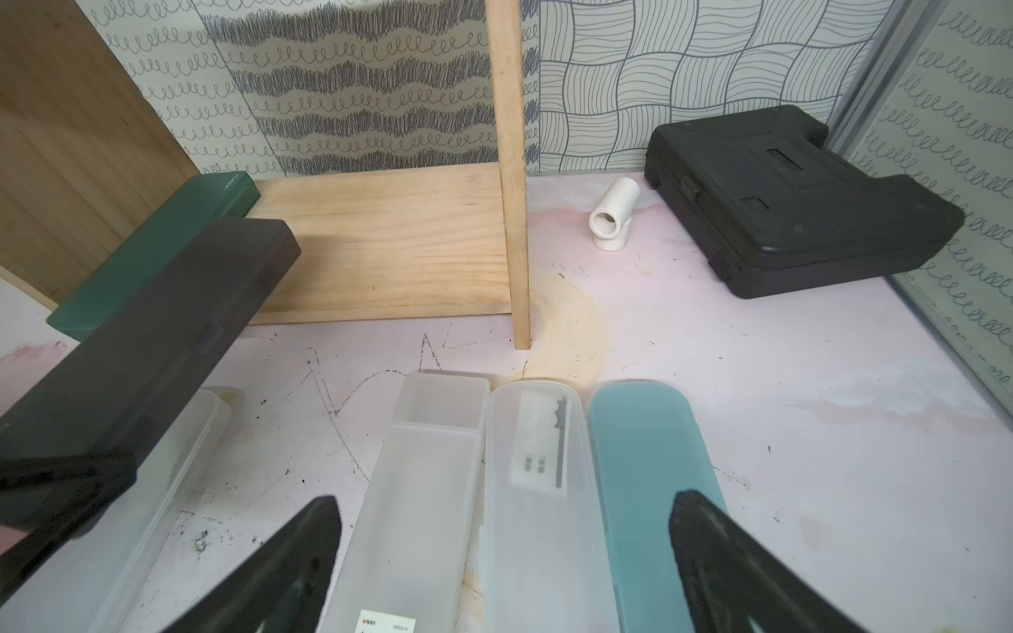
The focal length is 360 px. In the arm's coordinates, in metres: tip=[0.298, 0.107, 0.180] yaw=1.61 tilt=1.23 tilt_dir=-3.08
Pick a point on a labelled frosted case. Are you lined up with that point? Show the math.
Labelled frosted case: at (546, 578)
Spot straight below the gripper: (524, 598)
Error right in the image ≈ 0.013 m
Error up in the image ≈ 0.008 m
Image right, in the arm's axes = (cos(yaw), sin(yaw)) = (cos(1.61), sin(1.61)) = (-0.039, 0.999)
Image up, in the arm's axes = (-sin(yaw), cos(yaw)) = (-0.999, -0.039)
Move = error right × image right + error up × image up = 0.013 × (-0.039, 0.999) + 0.008 × (-0.999, -0.039) = (-0.008, 0.013) m
Goal = tip + move = (0.298, 0.107) + (-0.008, 0.013) = (0.290, 0.120) m
Length of the move = √((-0.008)² + 0.013²) = 0.015 m
Lined up (within 0.02 m)? 0.015 < 0.02, so yes
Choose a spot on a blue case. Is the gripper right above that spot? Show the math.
Blue case: at (649, 449)
Spot straight below the gripper: (524, 598)
Error right in the image ≈ 0.091 m
Error up in the image ≈ 0.078 m
Image right, in the arm's axes = (cos(yaw), sin(yaw)) = (cos(1.61), sin(1.61)) = (-0.039, 0.999)
Image up, in the arm's axes = (-sin(yaw), cos(yaw)) = (-0.999, -0.039)
Move = error right × image right + error up × image up = 0.091 × (-0.039, 0.999) + 0.078 × (-0.999, -0.039) = (-0.081, 0.088) m
Goal = tip + move = (0.298, 0.107) + (-0.081, 0.088) = (0.217, 0.195) m
Length of the move = √((-0.081)² + 0.088²) = 0.120 m
Lined up (within 0.02 m)? 0.120 ≥ 0.02, so no
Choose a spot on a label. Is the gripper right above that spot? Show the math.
Label: at (540, 442)
Spot straight below the gripper: (524, 598)
Error right in the image ≈ 0.014 m
Error up in the image ≈ 0.085 m
Image right, in the arm's axes = (cos(yaw), sin(yaw)) = (cos(1.61), sin(1.61)) = (-0.039, 0.999)
Image up, in the arm's axes = (-sin(yaw), cos(yaw)) = (-0.999, -0.039)
Move = error right × image right + error up × image up = 0.014 × (-0.039, 0.999) + 0.085 × (-0.999, -0.039) = (-0.085, 0.011) m
Goal = tip + move = (0.298, 0.107) + (-0.085, 0.011) = (0.213, 0.118) m
Length of the move = √((-0.085)² + 0.011²) = 0.086 m
Lined up (within 0.02 m)? 0.086 ≥ 0.02, so no
